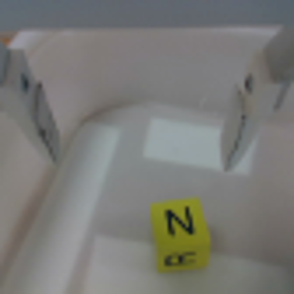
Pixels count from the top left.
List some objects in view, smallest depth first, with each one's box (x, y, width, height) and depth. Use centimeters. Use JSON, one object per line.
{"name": "yellow letter cube", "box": [150, 200, 60, 73], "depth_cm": 23.9}
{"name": "white plastic bin", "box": [0, 28, 294, 266], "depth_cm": 36.1}

